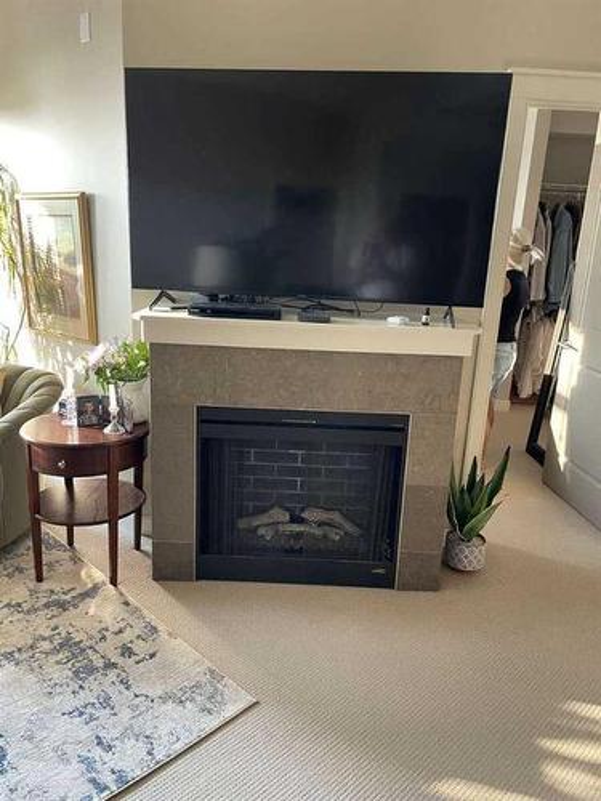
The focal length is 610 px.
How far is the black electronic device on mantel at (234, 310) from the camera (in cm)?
242.4
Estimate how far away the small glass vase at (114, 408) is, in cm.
253.7
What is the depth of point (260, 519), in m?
2.695
